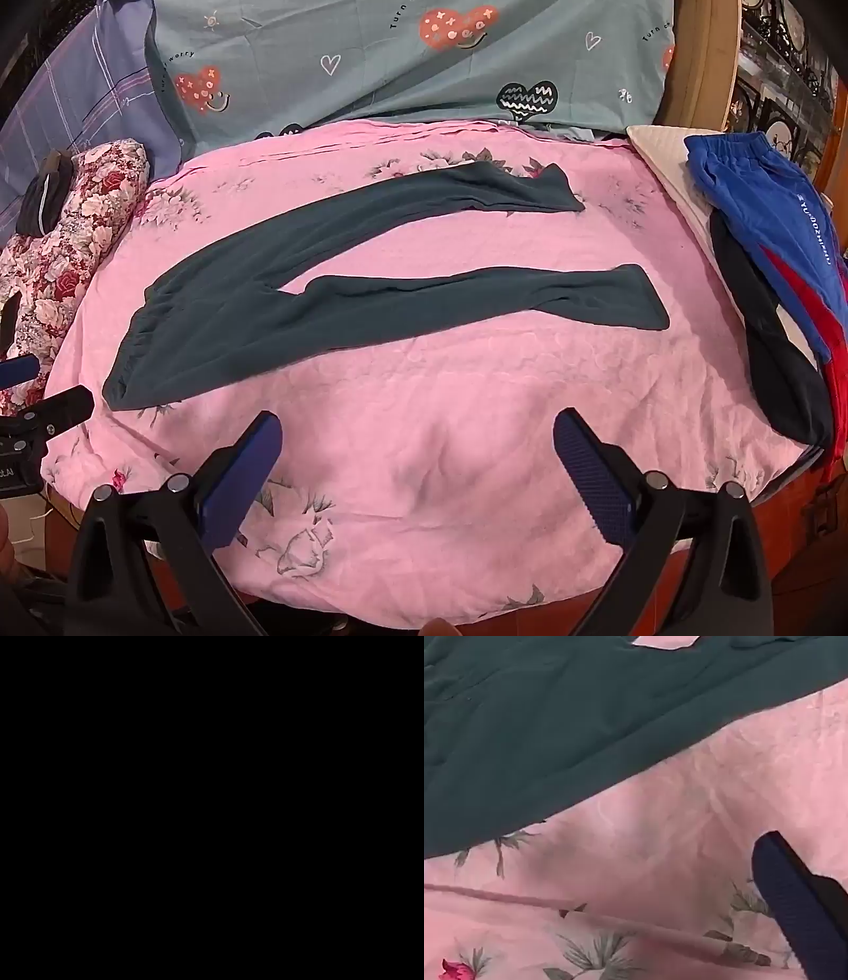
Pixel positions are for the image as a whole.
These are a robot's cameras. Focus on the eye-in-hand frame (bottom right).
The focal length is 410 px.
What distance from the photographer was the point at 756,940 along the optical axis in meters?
0.253

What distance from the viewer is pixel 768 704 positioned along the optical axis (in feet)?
1.044

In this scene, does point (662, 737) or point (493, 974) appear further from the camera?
point (662, 737)

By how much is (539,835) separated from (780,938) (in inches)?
7.11

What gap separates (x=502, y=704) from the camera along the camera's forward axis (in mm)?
300

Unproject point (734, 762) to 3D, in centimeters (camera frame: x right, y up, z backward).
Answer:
(7.6, 3.3, -30.4)

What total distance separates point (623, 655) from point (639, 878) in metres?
0.181

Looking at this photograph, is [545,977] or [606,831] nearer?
[545,977]

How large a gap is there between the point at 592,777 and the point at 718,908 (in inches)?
4.99

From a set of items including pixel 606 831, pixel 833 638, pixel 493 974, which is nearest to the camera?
pixel 493 974

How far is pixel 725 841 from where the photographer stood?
28.2 cm

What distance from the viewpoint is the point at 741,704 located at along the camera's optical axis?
0.310 meters

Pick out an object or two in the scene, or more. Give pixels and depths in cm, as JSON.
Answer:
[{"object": "dark green pants", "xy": [520, 670], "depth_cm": 30.9}]

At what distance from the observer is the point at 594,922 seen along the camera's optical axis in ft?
0.846

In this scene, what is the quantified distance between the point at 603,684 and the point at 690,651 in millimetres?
78

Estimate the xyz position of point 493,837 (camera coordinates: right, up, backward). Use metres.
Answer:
(-0.099, -0.023, -0.274)

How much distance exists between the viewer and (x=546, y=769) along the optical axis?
287 millimetres

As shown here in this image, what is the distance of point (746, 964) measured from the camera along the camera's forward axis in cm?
24.6
